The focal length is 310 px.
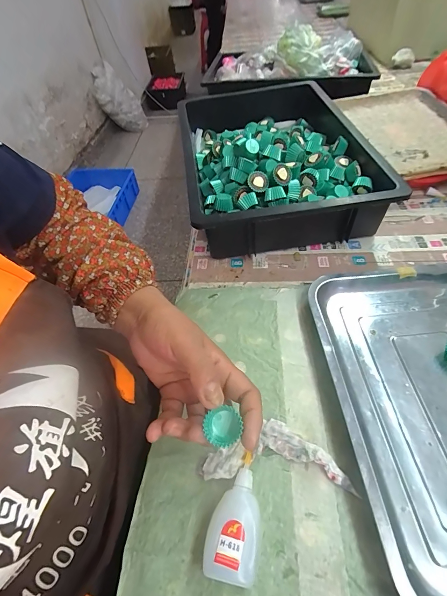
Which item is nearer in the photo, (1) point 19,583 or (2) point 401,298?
(1) point 19,583

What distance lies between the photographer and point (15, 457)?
209 millimetres

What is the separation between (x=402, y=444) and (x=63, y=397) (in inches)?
12.38

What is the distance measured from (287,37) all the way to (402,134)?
385 millimetres

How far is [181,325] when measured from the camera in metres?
0.281

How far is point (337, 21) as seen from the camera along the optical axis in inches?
71.02

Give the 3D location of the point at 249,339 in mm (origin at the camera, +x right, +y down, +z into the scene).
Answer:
(35, 54, 396)

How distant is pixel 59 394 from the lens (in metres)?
0.238

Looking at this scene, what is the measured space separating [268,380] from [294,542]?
0.149m

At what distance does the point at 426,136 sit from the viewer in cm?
60.7

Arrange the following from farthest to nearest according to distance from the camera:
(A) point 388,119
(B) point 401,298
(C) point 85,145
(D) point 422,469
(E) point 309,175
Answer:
1. (C) point 85,145
2. (A) point 388,119
3. (E) point 309,175
4. (B) point 401,298
5. (D) point 422,469

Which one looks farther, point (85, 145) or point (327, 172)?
point (85, 145)

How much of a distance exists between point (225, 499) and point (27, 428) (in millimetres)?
170

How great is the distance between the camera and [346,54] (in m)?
0.871

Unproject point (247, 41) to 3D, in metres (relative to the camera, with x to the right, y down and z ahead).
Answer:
(0.126, -1.311, 1.561)

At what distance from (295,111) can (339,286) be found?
0.505 m

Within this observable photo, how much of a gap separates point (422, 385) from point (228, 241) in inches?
12.07

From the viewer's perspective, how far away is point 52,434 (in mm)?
225

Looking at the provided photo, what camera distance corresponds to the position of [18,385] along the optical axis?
0.223m

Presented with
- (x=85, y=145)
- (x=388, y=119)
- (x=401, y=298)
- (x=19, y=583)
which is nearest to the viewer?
(x=19, y=583)

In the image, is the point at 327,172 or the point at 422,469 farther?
the point at 327,172

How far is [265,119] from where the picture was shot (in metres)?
0.693

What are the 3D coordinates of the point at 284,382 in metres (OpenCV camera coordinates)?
(0.072, 0.098, 0.355)
